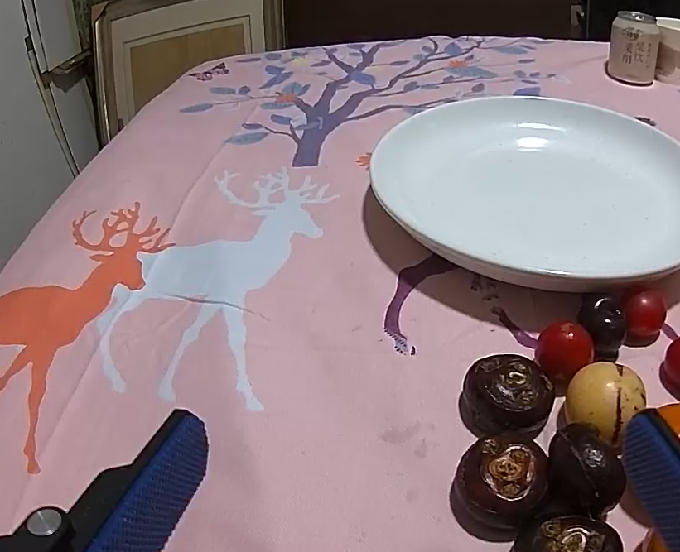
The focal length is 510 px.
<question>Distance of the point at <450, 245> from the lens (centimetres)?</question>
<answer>It's 27.3 centimetres away.</answer>
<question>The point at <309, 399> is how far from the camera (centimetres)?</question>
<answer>Estimated at 25.0 centimetres.</answer>
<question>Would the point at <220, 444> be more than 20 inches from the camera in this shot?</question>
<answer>no</answer>
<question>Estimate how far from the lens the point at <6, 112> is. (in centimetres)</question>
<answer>About 117.5 centimetres from the camera.</answer>
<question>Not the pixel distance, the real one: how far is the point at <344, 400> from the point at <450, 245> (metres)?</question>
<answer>Roughly 0.101 metres in a straight line.</answer>
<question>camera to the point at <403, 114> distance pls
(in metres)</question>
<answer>Estimated at 0.501 metres.</answer>
